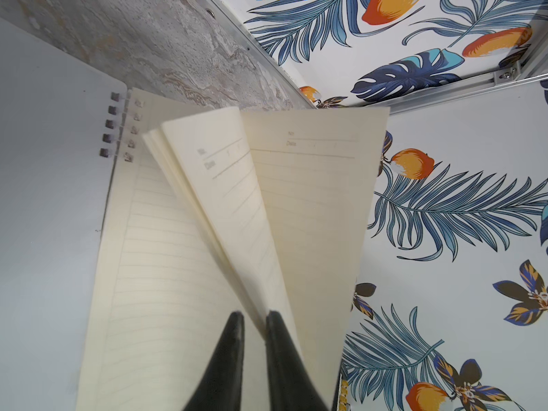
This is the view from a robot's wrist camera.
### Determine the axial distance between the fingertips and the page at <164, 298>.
6.6 cm

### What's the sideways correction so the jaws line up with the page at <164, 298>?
7.4 cm to the left

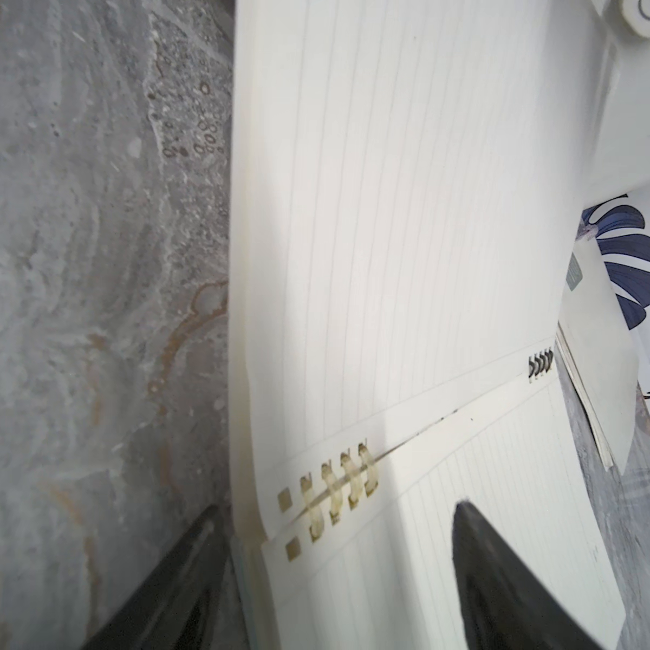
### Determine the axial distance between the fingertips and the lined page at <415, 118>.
6.5 cm

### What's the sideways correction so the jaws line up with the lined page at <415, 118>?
2.1 cm to the right

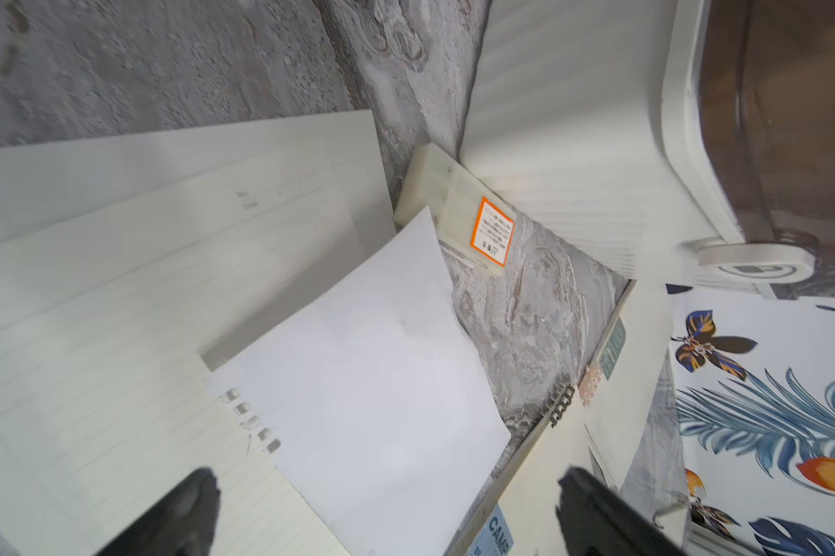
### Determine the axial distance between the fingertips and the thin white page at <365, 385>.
10.5 cm

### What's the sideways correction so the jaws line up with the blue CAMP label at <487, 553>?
7.9 cm to the right

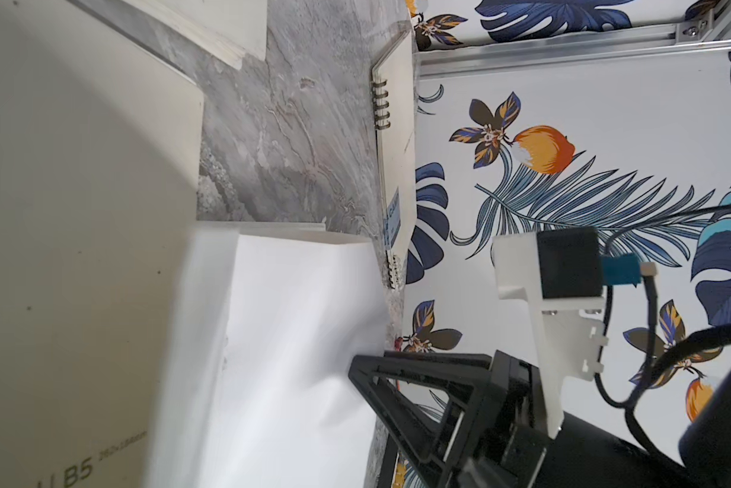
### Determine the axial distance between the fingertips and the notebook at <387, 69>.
39.2 cm

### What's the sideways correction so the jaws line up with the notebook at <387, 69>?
6.0 cm to the right

